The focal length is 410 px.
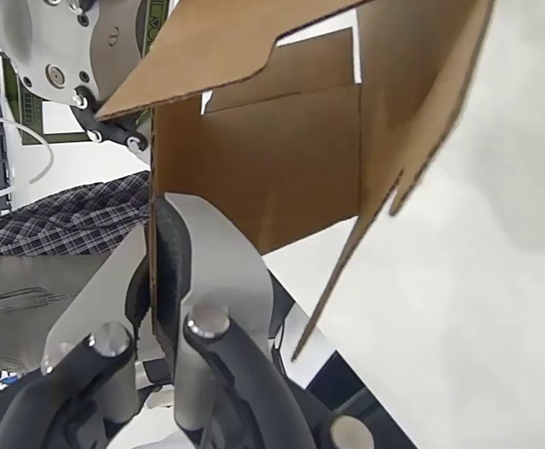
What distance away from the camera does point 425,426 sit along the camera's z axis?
39.2 cm

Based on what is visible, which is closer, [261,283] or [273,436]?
[273,436]

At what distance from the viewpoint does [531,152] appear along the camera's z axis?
292 mm

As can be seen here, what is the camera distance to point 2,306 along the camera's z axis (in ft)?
2.14

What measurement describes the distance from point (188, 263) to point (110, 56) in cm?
12.5

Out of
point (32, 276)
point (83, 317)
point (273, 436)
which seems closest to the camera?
point (273, 436)

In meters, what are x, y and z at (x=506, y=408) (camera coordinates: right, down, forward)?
(0.169, 0.135, 0.334)

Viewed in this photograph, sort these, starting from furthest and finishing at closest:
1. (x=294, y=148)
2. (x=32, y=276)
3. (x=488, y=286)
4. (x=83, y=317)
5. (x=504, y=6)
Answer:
(x=32, y=276), (x=488, y=286), (x=504, y=6), (x=294, y=148), (x=83, y=317)

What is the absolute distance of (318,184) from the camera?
190 mm

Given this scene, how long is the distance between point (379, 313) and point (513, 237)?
14.1 cm

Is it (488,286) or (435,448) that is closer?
(488,286)

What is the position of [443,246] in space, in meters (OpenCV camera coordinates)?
(0.128, 0.017, 0.351)

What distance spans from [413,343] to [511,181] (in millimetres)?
161

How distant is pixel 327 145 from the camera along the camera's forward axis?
0.19m

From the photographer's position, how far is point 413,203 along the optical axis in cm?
36.5

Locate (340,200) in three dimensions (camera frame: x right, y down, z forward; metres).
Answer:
(0.028, -0.010, 0.193)

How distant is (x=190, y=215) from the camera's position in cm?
10.5

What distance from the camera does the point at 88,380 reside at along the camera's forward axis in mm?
69

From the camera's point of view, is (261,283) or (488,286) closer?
(261,283)

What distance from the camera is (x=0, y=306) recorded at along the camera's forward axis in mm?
652

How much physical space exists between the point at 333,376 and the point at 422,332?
1.695 ft

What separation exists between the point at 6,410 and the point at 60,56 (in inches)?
5.96

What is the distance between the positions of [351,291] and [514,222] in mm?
165
